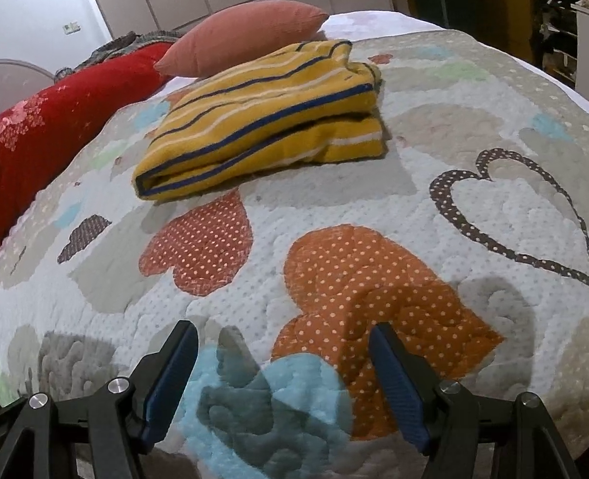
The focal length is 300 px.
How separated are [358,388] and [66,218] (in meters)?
0.38

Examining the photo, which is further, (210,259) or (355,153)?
(355,153)

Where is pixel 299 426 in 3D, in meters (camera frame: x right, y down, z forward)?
(0.003, 0.082, 0.113)

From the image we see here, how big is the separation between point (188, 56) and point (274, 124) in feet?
1.77

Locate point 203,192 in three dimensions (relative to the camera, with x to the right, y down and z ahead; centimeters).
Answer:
(-7.3, -3.8, 23.1)

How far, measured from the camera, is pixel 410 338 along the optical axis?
0.381 feet

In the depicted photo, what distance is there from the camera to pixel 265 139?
199mm

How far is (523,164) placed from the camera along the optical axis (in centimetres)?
15.9

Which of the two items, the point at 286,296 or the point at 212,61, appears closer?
the point at 286,296

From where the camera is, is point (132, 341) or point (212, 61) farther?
point (212, 61)

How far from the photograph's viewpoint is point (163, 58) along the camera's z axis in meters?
0.55

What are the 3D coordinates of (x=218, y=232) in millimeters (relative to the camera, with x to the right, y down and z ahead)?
(-48, -4, 186)

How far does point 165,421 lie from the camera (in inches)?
2.67

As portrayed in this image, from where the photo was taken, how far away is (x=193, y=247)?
0.18m

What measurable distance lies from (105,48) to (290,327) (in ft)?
4.43

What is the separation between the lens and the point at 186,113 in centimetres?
23.3

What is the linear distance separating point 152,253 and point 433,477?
0.644 feet

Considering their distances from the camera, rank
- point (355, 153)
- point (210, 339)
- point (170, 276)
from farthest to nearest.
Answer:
point (355, 153), point (170, 276), point (210, 339)

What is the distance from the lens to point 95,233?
0.24 meters

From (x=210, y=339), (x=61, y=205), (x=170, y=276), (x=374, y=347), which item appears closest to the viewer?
(x=374, y=347)

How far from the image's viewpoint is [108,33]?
1.58 m

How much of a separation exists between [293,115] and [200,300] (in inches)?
5.02
